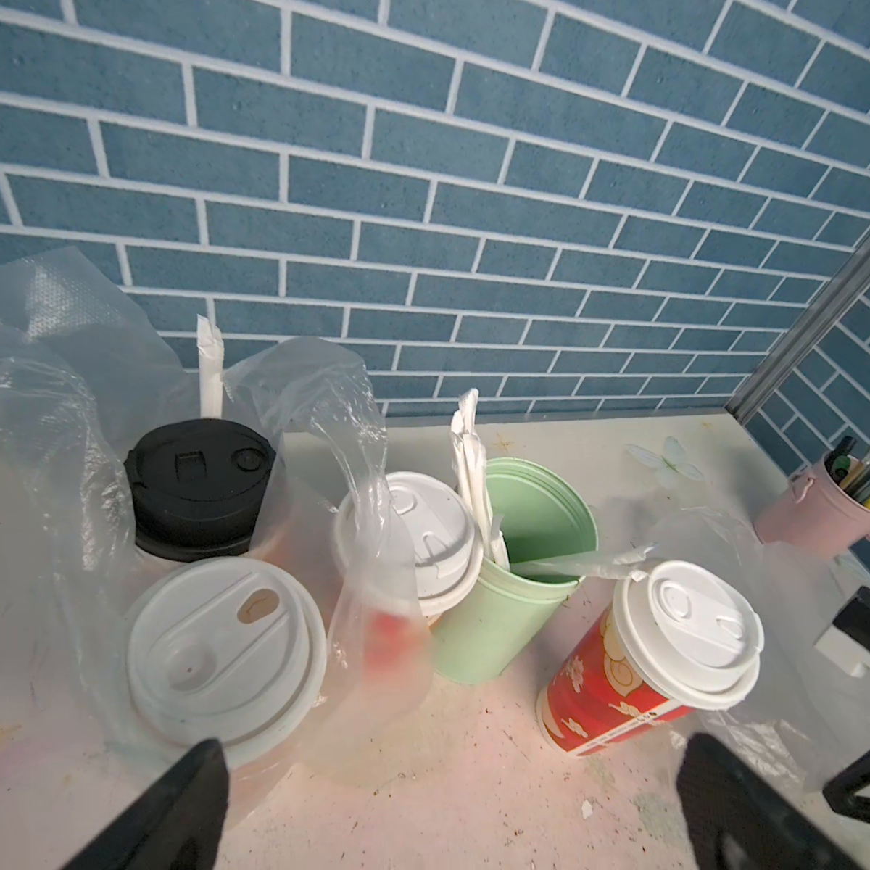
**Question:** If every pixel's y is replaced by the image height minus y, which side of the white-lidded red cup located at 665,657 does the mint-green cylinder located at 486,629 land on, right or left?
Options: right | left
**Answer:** left

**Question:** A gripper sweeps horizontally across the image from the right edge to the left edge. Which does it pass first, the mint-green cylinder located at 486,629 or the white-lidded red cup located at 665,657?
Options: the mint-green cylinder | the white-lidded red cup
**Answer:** the white-lidded red cup

